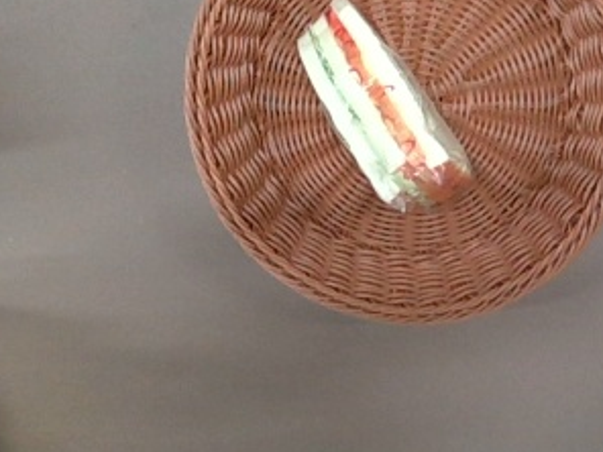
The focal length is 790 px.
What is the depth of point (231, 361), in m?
0.631
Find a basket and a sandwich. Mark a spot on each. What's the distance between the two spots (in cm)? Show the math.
Basket: pixel (546, 165), depth ≈ 55.9 cm
Sandwich: pixel (381, 108), depth ≈ 46.6 cm
Difference in the image plane ≈ 11.5 cm
Depth difference = 55.9 - 46.6 = 9.3 cm
Total distance = sqrt(difference in the image plane^2 + depth difference^2) = sqrt(11.5^2 + 9.3^2) = 14.8 cm
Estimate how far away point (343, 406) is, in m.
0.641
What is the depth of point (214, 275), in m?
0.608
